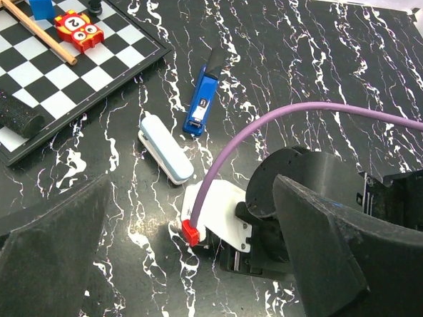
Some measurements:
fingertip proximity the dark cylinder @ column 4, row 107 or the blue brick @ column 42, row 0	The dark cylinder.
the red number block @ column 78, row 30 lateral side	Left.
